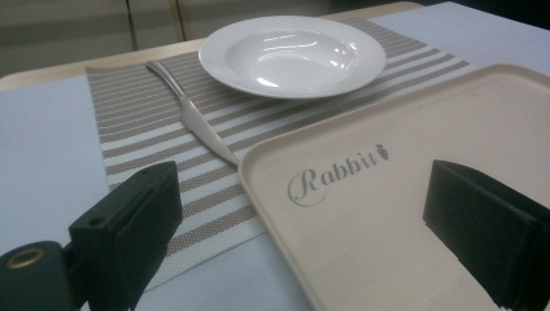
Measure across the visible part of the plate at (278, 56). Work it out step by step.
Physical size ≈ 20.3 cm
Edges: (200, 57), (385, 57)
Size in pixels = 385 - 200 = 185 px
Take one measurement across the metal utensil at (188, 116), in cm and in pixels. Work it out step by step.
Physical size ≈ 2.1 cm
Edges: (181, 122), (198, 109)
Size in pixels = √((198 - 181)² + (122 - 109)²) = 21 px
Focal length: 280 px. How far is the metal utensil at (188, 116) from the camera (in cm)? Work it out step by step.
Distance = focal length · physical size / size in pixels = 280 · 2.1 / 21 = 28.0 cm
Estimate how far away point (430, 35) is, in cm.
44.0
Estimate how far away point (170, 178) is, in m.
0.084
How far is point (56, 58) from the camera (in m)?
1.169
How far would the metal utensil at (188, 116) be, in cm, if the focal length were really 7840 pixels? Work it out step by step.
Distance = focal length · physical size / size in pixels = 7840 · 2.1 / 21 = 784.0 cm
